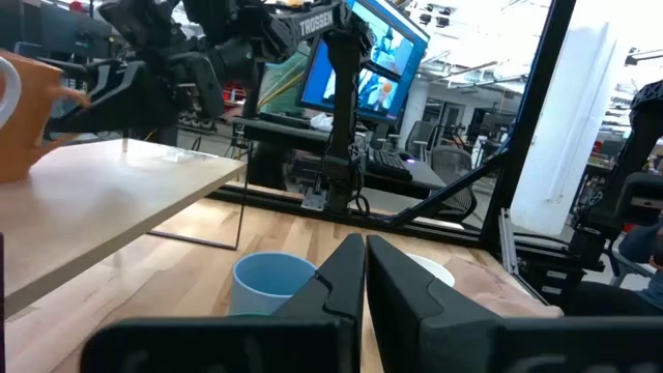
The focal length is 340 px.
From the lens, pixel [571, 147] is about 3.472 meters away.
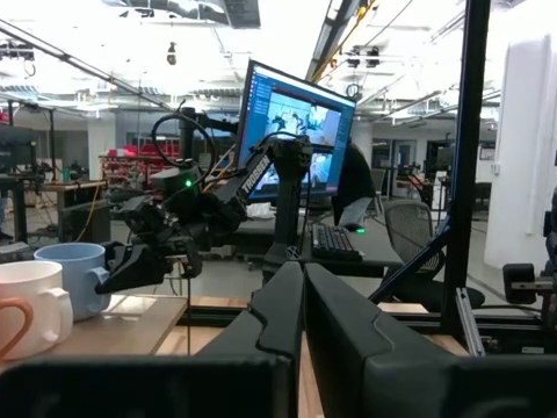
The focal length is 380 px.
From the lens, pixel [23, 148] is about 3.493 meters away.
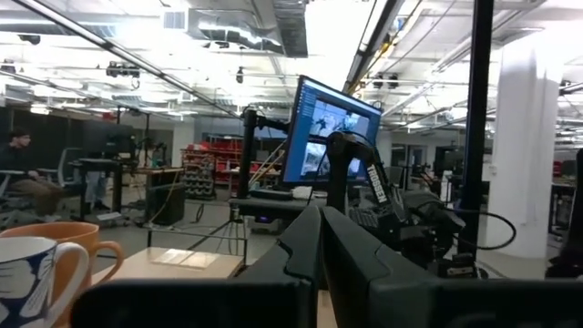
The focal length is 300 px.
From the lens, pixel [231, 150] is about 5.018 meters away.
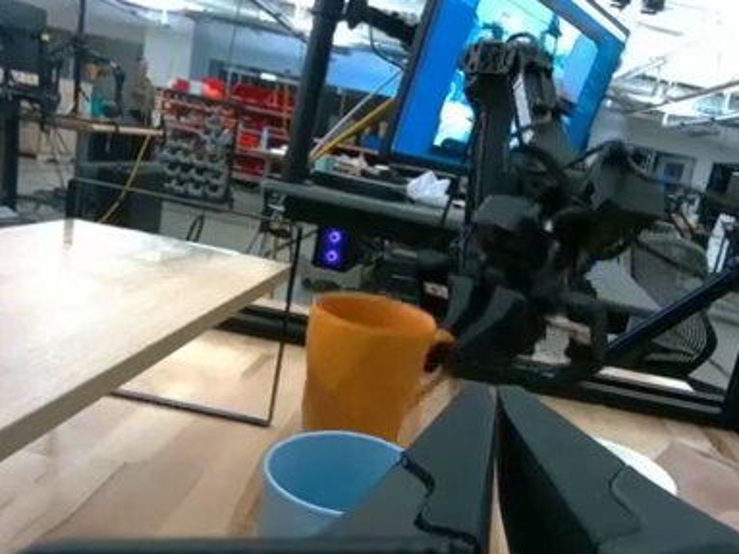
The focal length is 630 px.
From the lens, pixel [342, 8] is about 1.159 meters away.
